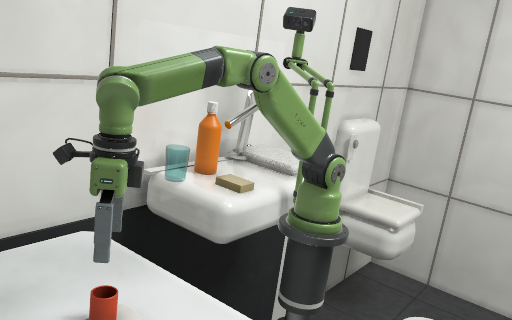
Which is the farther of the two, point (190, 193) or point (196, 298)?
point (190, 193)

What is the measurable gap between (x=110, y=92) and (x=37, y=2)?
0.51 m

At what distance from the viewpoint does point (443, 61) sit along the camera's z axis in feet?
9.18

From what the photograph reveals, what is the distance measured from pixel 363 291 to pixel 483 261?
0.73m

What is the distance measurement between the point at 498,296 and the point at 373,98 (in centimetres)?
139.7

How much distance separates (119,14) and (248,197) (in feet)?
1.88

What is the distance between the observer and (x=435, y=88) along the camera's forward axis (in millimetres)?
2844

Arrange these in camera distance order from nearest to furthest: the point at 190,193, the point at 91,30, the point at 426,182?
1. the point at 91,30
2. the point at 190,193
3. the point at 426,182

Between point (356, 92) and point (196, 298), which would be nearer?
point (196, 298)

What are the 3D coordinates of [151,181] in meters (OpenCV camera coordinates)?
(-0.295, 0.061, 1.320)

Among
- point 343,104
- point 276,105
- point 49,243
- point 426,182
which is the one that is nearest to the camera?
point 276,105

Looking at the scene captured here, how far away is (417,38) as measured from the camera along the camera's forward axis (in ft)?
9.40

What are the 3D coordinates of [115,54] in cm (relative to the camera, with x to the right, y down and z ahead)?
(-36.3, -27.2, 120.7)

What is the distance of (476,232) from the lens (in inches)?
109.88

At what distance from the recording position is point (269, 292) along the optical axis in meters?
2.18

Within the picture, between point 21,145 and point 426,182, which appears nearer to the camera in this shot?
point 21,145

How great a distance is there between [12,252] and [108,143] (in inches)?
18.50

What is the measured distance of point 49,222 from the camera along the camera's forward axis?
3.870ft

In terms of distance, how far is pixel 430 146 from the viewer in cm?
289.9

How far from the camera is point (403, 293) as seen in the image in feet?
9.34

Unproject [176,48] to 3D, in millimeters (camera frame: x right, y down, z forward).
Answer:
(-232, -325, 1364)

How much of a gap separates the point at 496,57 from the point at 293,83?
1428 millimetres

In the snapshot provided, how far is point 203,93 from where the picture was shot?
1502 millimetres
